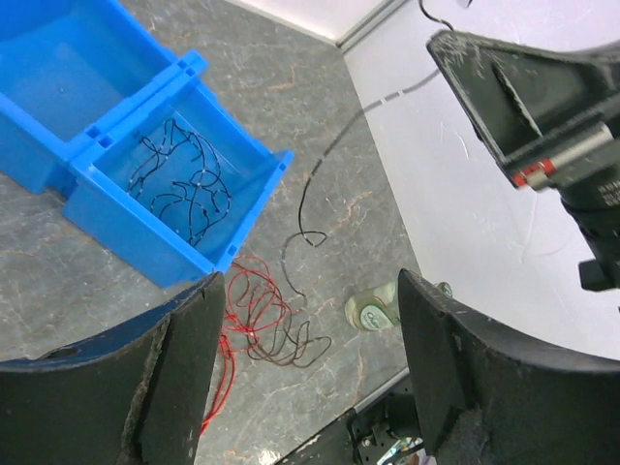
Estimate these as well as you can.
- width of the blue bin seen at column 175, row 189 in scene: 0.149 m
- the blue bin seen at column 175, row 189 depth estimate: 0.461 m
